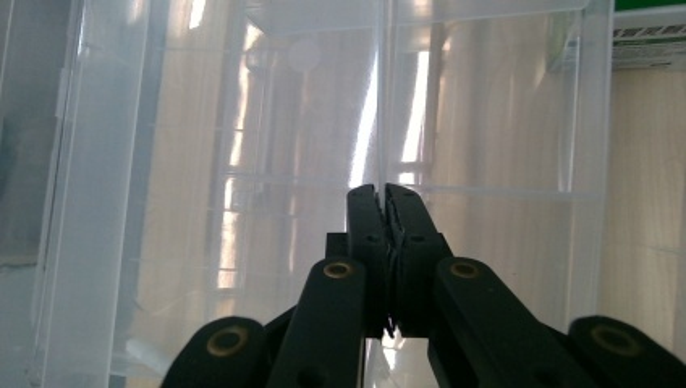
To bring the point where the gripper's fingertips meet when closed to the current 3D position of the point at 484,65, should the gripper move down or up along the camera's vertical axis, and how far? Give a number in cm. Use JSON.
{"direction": "up", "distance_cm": 10.5}

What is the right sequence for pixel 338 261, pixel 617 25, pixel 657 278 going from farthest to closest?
pixel 657 278, pixel 617 25, pixel 338 261

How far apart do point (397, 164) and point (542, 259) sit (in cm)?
12.8

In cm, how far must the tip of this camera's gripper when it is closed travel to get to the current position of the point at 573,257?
20.8

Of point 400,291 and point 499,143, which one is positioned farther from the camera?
point 499,143

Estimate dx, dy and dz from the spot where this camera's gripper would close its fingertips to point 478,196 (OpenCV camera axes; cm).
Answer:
(9.3, -0.5, 15.5)

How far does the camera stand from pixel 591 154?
0.796 ft

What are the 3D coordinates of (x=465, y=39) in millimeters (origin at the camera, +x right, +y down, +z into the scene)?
(95, -119, 272)

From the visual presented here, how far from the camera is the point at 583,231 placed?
24.6 centimetres

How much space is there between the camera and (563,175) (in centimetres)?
24.9

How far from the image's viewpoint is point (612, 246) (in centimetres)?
24.2

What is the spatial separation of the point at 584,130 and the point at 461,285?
0.24 meters

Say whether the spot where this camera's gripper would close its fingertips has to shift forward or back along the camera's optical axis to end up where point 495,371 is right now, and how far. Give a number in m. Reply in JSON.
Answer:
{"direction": "back", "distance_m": 0.064}

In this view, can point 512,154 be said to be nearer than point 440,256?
No

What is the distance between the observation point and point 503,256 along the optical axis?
264mm

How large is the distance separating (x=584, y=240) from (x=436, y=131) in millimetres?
131

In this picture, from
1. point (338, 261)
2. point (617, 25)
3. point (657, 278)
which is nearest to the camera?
point (338, 261)

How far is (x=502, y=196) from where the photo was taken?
0.26 metres

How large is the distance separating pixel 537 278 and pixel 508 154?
0.308 ft

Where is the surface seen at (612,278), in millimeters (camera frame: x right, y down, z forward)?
(186, 59, 241)

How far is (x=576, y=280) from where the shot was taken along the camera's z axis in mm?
247

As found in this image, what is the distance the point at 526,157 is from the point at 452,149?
53 millimetres

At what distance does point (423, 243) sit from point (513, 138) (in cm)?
21.6

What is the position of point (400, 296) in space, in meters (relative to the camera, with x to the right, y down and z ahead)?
(0.013, 0.024, 0.082)

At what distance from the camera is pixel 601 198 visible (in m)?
0.24

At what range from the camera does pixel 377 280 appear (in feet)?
0.27

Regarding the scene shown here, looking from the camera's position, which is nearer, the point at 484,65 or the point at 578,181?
the point at 578,181
